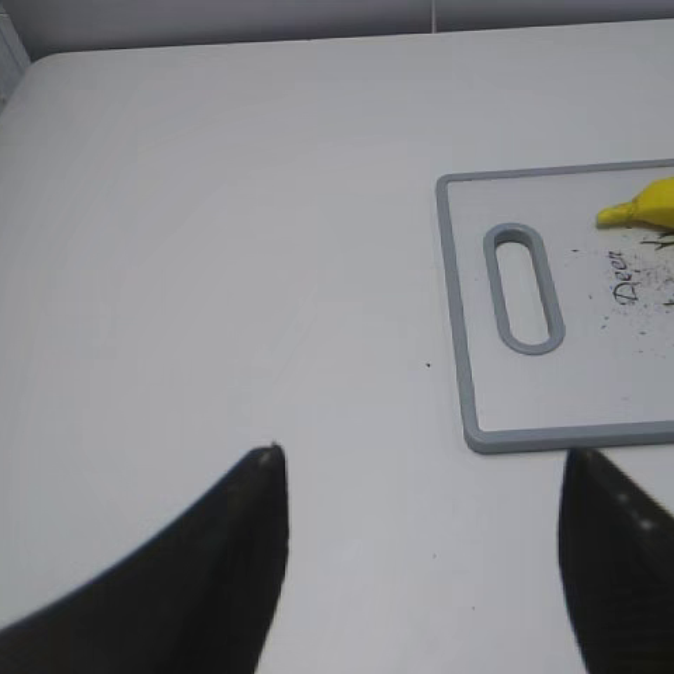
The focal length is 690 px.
> Would the gripper still be short of the board at (520, 421) after advancing 0.097 m in the direction it points? (yes/no)
yes
> The board at (520, 421): left or right of the hand?
right
